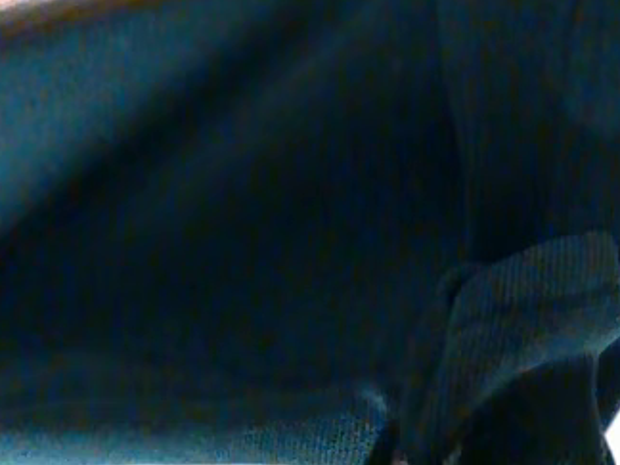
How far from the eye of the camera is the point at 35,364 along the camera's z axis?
258mm

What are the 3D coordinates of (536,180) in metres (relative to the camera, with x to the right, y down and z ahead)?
(0.062, -0.014, 0.163)

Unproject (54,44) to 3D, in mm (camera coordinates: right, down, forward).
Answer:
(-67, -50, 182)

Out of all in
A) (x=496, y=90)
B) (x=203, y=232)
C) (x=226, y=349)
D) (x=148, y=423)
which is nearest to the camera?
(x=496, y=90)

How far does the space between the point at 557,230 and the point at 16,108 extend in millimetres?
159

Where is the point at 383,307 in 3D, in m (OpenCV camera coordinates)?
(0.024, 0.024, 0.200)

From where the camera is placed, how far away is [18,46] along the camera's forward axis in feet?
0.607

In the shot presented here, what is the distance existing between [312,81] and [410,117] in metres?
0.028

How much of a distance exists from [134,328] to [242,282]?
4.9cm

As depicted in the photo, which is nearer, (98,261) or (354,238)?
(354,238)

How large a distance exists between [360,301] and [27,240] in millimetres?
115

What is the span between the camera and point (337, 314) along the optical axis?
0.679 feet

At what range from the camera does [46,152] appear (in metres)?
0.203

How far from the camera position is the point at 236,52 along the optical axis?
0.562 ft

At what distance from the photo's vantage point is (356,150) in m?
0.179

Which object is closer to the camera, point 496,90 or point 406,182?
point 496,90

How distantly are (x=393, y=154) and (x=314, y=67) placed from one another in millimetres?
32

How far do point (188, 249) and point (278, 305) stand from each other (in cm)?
3.4

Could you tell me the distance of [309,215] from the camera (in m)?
0.194

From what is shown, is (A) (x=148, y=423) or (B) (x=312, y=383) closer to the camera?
(B) (x=312, y=383)

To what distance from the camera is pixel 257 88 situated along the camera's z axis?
176 millimetres

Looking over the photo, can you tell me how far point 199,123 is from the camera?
0.614 feet

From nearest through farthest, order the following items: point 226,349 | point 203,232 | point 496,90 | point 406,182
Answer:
1. point 496,90
2. point 406,182
3. point 203,232
4. point 226,349
